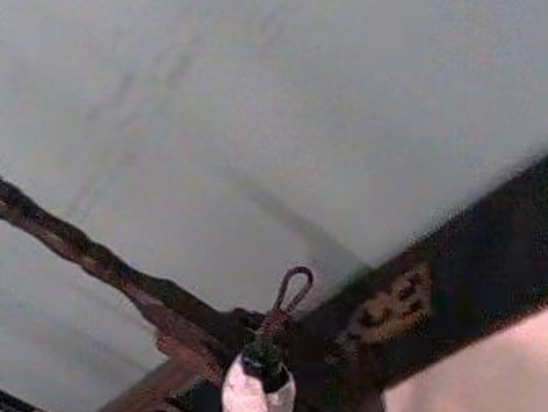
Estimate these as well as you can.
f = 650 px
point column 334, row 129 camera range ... 13.7 in
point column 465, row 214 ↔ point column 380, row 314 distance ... 2.8 in
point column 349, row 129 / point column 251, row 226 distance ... 3.4 in
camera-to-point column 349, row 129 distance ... 13.6 in
